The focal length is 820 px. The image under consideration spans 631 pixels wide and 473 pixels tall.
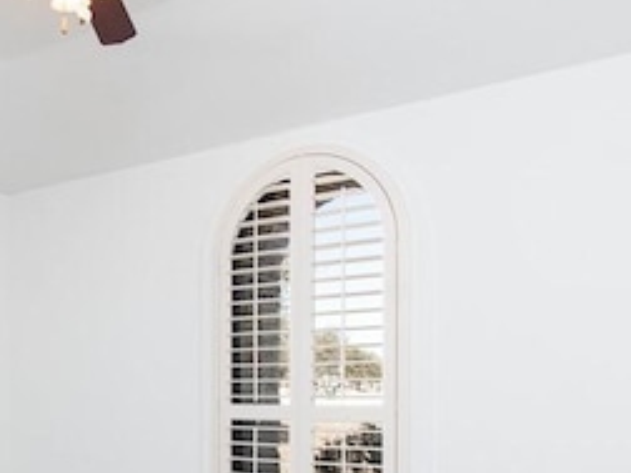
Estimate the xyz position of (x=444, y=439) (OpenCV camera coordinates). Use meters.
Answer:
(0.51, 0.83, 3.48)

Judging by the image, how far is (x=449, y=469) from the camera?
11.3 ft

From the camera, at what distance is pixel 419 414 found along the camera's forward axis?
353 cm

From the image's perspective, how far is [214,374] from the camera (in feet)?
13.1

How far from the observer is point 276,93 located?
3.76 meters

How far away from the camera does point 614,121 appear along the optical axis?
3408 millimetres

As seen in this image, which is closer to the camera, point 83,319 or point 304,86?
point 304,86

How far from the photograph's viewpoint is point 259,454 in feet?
12.6

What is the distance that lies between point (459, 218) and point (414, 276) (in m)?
0.29

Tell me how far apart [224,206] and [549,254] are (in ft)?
4.91

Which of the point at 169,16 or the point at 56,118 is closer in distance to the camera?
the point at 169,16

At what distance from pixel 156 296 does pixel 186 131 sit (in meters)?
0.87

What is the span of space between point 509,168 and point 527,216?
0.68ft

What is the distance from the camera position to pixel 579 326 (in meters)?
3.35

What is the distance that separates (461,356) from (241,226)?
1.21 m

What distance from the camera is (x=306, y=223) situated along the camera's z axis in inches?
153

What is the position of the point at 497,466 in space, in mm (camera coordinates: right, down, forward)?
(690, 914, 3388)

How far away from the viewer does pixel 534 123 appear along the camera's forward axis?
3536 mm

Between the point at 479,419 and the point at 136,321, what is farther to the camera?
the point at 136,321

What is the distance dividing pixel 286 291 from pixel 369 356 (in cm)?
50

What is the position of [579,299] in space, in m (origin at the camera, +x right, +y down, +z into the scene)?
(0.96, 0.25, 3.37)
